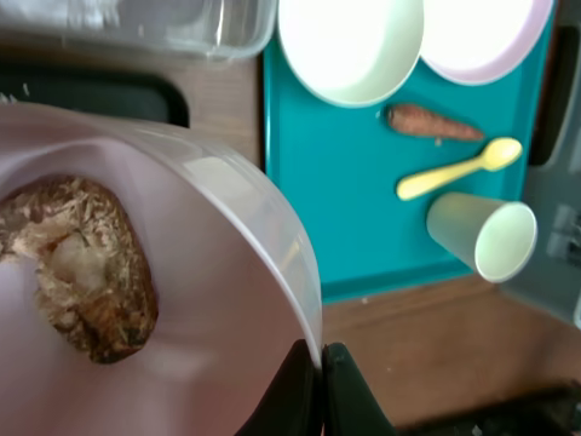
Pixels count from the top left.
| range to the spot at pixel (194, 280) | 15 cm |
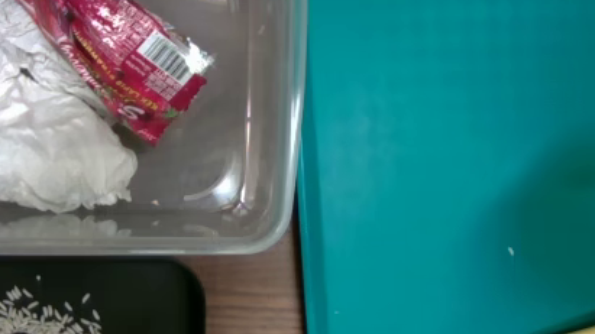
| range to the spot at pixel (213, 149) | 29 cm |
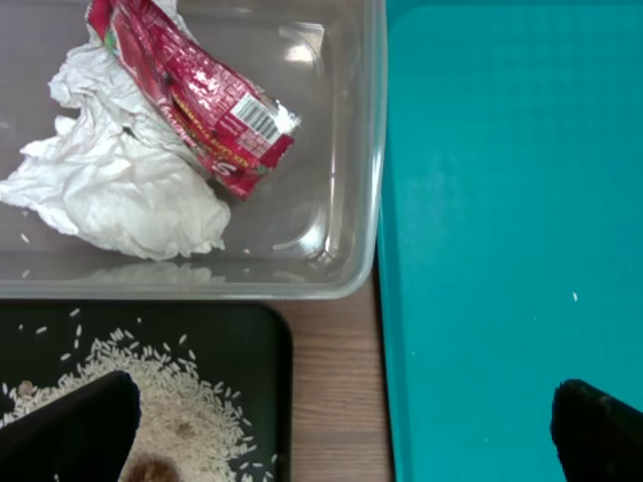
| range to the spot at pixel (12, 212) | 28 cm |
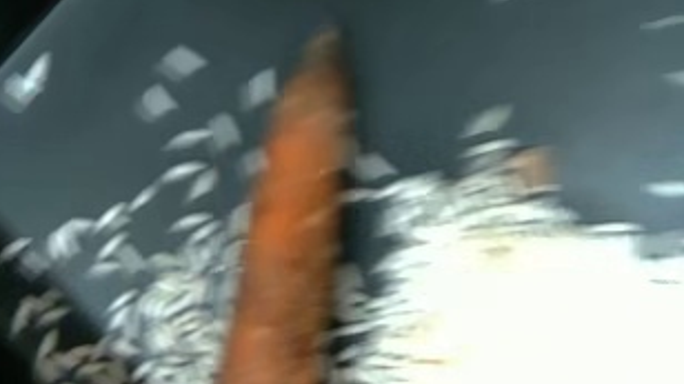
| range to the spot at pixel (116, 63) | 15 cm |
